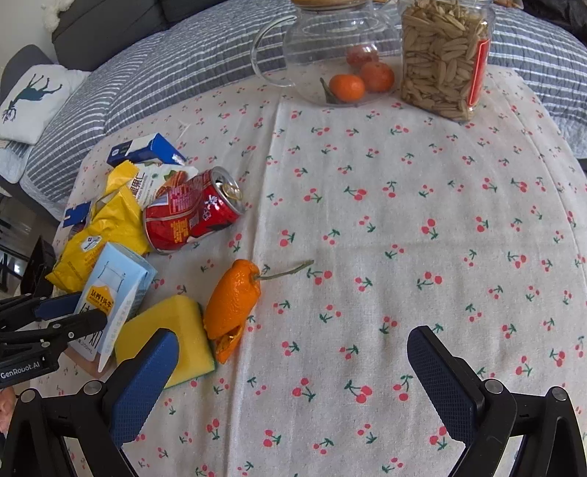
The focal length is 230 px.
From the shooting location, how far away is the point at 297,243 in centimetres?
20.9

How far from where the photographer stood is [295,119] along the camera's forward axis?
27.0 cm

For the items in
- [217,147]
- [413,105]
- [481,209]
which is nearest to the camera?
[481,209]

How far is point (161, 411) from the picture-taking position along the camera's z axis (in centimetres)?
17.8

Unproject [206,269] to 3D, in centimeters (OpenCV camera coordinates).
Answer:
(-7.6, 2.0, 22.5)

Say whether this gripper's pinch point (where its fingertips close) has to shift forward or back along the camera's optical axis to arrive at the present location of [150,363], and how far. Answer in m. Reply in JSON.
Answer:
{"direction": "back", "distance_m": 0.051}

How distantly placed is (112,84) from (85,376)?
67.4 cm

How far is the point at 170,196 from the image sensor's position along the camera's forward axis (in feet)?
0.747

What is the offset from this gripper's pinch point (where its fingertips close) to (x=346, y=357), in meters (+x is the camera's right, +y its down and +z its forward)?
(0.034, 0.038, 0.035)

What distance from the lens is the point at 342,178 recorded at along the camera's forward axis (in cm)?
22.4

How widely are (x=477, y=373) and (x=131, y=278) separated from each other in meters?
0.267

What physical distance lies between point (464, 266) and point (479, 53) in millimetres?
185

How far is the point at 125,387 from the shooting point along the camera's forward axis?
0.203ft

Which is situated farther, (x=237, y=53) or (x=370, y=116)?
(x=237, y=53)

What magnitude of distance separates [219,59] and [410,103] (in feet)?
0.978

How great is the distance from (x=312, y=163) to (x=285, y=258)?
0.313 ft

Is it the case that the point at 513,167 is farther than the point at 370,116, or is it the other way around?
the point at 370,116

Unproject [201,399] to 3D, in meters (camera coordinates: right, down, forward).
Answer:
(-0.072, 0.120, 0.176)

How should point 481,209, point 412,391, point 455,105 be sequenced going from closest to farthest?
point 412,391
point 481,209
point 455,105

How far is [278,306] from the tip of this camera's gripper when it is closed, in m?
0.064

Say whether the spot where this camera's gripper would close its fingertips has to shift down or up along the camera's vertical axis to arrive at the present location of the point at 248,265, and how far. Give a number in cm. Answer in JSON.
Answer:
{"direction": "up", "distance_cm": 2.3}

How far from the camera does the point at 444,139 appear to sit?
216 mm

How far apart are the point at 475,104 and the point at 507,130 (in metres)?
0.051

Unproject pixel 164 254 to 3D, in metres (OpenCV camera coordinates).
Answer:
(-0.128, 0.008, 0.245)

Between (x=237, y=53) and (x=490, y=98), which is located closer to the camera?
(x=490, y=98)

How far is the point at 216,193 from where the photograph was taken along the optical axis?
202 millimetres

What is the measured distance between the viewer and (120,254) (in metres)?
0.182
